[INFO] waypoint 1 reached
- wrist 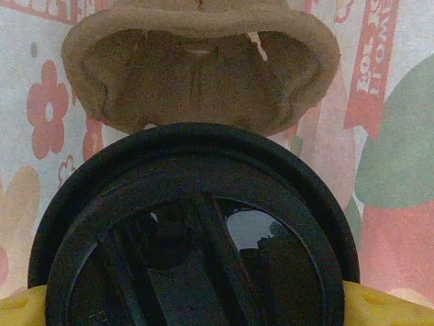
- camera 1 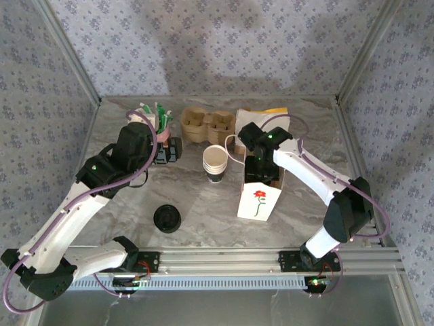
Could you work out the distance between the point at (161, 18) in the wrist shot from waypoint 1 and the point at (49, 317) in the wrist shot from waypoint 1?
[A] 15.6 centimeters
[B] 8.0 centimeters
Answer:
B
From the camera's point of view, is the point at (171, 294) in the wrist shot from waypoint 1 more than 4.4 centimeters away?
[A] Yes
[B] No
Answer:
A
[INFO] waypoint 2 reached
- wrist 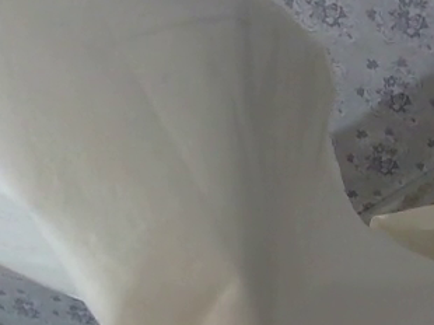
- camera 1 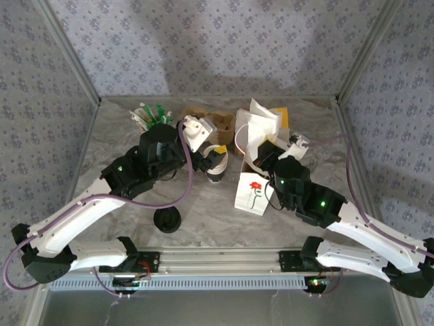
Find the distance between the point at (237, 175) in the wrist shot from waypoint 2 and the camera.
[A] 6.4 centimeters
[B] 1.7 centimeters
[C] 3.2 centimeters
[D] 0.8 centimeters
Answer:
A
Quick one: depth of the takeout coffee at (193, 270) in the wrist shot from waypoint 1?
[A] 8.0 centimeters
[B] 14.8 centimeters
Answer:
A
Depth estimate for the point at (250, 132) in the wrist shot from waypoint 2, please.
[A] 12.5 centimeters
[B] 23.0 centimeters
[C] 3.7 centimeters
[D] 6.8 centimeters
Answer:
D
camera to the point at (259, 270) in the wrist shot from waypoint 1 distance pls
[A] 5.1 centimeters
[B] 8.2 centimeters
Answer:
B
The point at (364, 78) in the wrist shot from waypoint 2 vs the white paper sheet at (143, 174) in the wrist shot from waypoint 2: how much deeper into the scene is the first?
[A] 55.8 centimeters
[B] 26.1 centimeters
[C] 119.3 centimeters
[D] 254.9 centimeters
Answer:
A
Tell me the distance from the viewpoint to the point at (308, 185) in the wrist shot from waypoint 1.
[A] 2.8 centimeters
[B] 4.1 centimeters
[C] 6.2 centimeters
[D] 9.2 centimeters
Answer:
D
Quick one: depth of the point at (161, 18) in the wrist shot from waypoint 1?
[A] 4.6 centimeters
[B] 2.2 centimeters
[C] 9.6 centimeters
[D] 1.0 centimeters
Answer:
C
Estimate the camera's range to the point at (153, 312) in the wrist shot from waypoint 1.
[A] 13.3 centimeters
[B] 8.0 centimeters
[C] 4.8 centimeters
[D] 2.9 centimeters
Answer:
B
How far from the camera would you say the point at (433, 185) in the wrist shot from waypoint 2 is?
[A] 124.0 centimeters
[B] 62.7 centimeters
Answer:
B
